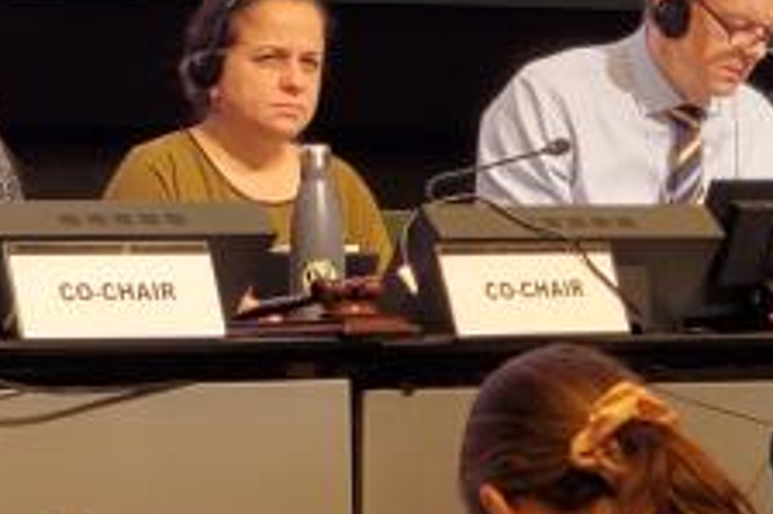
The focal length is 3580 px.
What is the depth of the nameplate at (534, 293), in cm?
363.7
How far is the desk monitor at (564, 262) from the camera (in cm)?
380.9
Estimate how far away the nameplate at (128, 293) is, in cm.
346.3
